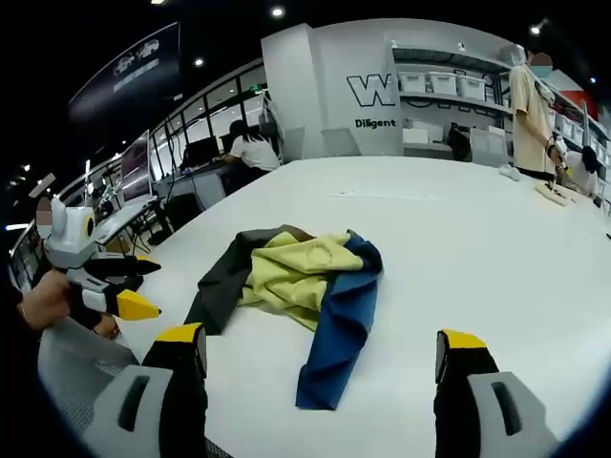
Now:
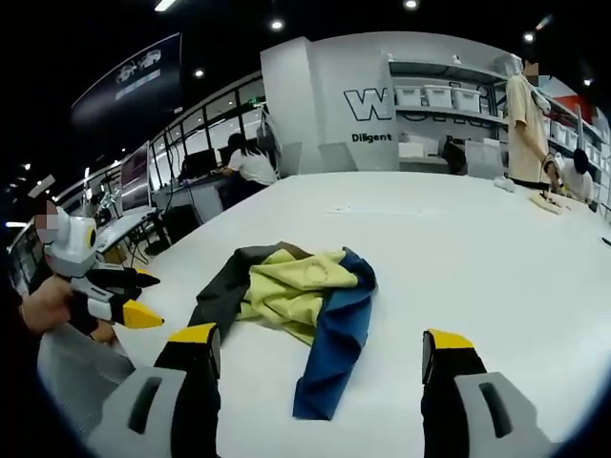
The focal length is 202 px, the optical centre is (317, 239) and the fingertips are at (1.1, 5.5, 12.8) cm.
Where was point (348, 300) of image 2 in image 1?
[353, 283]
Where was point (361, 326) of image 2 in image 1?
[367, 311]
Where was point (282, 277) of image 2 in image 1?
[284, 260]
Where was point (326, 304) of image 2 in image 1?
[331, 288]
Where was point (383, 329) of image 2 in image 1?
[389, 314]
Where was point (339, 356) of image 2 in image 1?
[344, 342]
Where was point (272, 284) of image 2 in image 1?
[275, 268]
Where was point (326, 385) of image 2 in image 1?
[331, 373]
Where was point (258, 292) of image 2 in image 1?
[260, 276]
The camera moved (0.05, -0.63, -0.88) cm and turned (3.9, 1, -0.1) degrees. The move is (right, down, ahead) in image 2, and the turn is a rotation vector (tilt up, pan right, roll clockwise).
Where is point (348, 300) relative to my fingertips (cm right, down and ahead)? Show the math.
Same point in image 1: (353, 283)
Lens distortion: small
Without the rotation = (353, 283) rotated by (-3.9, -1, 0.1) degrees = (350, 298)
Disparity in x = 350 - 348 = 2 px, too small to triangulate
Estimated depth ≈ 22.6 cm
Right of the camera ≈ 3.6 cm
Down from the camera ≈ 7.1 cm
From the fingertips = (right, down, depth) - fingertips = (3.6, 7.1, 22.6) - (1.1, 5.5, 12.8) = (2.5, 1.6, 9.8) cm
Would closing now pinch that exact spot? no
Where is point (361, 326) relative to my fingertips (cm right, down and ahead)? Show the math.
Same point in image 1: (367, 311)
Lens distortion: small
Without the rotation = (367, 311) rotated by (-3.9, -1, 0.1) degrees = (364, 327)
Disparity in x = 364 - 361 = 3 px, too small to triangulate
Estimated depth ≈ 19.0 cm
Right of the camera ≈ 4.5 cm
Down from the camera ≈ 9.0 cm
From the fingertips = (right, down, depth) - fingertips = (4.5, 9.0, 19.0) - (1.1, 5.5, 12.8) = (3.4, 3.5, 6.2) cm
Would closing now pinch that exact spot? no
